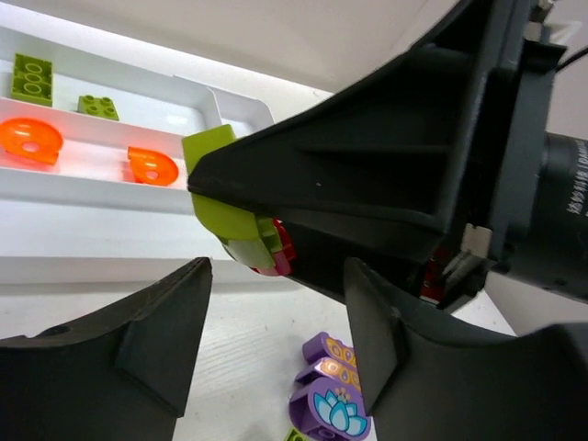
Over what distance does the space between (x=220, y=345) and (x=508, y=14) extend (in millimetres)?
287

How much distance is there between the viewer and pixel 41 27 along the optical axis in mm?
427

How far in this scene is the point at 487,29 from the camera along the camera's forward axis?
0.107 m

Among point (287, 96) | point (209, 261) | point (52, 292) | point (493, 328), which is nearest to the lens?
point (209, 261)

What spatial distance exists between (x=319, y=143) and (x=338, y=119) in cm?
1.2

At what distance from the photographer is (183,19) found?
54.5 cm

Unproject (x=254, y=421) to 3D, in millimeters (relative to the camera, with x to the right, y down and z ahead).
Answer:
(-32, 154, 281)

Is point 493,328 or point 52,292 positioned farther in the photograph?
point 493,328

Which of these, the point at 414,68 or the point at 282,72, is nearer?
the point at 414,68

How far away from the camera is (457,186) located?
0.089m

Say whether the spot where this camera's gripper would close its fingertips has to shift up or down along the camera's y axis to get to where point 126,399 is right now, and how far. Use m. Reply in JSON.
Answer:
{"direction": "down", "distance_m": 0.019}

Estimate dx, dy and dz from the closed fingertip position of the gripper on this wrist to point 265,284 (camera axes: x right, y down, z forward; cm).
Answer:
(-2.5, 4.4, 22.0)

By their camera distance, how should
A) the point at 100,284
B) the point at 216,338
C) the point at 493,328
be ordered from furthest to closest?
the point at 493,328 > the point at 216,338 > the point at 100,284

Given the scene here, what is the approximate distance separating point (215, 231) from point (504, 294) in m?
0.641

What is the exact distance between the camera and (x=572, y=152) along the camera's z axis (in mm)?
120

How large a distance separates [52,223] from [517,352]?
1.092 ft

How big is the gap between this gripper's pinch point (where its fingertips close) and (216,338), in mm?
186

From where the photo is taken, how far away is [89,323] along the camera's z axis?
7.8 centimetres

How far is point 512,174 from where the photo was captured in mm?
106

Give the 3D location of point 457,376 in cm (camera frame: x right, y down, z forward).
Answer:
(2.3, 2.1, 5.1)

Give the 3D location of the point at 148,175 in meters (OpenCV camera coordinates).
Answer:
(-0.143, -0.049, 0.348)

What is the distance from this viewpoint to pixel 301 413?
29.2 cm

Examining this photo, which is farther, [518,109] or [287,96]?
[287,96]

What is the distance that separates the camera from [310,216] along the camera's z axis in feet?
0.345

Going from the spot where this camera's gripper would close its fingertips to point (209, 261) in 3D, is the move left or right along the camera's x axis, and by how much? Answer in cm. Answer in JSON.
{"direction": "left", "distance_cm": 2.8}

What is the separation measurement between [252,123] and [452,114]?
17.28 inches

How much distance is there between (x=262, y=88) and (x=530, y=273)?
22.69 inches
